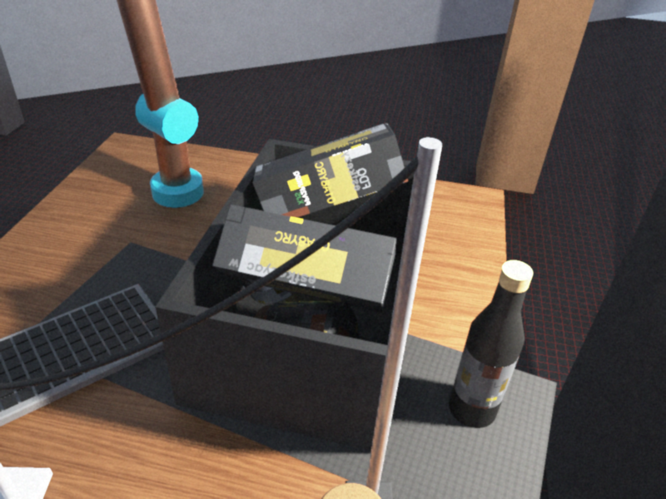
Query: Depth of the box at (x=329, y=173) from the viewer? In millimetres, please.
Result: 769
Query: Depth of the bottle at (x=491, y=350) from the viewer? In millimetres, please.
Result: 627
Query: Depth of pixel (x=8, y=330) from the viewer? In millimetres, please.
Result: 801
